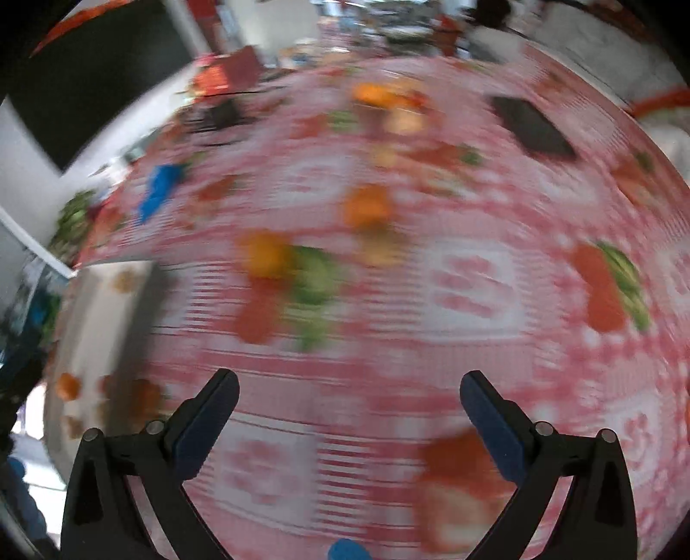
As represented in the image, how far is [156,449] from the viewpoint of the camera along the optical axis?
5.0 centimetres

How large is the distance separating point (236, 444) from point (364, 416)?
0.084 meters

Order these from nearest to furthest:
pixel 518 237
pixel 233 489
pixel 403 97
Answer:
pixel 233 489
pixel 518 237
pixel 403 97

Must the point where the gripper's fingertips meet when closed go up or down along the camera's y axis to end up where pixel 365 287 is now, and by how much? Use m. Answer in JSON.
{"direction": "up", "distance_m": 0.040}

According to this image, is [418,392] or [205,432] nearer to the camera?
[205,432]

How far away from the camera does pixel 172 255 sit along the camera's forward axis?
9.19 inches

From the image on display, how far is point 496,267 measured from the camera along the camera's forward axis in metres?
0.155

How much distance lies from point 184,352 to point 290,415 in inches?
4.09

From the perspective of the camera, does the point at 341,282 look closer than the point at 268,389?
No

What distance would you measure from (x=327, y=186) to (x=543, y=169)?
0.214m

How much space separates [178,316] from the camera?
0.634 ft

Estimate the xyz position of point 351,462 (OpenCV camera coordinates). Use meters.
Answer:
(0.002, 0.090, 0.121)

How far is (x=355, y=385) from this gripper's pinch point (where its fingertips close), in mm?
19

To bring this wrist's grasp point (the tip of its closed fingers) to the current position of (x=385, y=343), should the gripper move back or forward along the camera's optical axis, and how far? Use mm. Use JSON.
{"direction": "forward", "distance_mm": 20}

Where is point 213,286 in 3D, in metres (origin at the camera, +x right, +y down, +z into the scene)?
(-0.110, -0.006, 0.198)

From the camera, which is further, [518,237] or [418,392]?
[518,237]

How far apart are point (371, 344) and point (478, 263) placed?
0.286ft

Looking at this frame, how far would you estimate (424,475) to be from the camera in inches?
4.33

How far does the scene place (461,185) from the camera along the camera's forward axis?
0.192 m

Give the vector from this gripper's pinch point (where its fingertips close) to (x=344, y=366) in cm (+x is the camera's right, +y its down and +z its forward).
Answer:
(-0.3, 0.5, 1.9)

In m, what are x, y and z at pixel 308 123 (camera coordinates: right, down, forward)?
(-0.052, -0.224, 0.295)

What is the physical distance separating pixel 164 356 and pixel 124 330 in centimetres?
4.3

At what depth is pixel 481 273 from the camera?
6.11 inches

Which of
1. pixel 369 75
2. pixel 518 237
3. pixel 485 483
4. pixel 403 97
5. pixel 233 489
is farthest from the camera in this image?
pixel 369 75

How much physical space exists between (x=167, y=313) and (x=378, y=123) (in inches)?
10.42

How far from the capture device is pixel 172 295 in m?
0.207

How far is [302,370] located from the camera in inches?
5.98
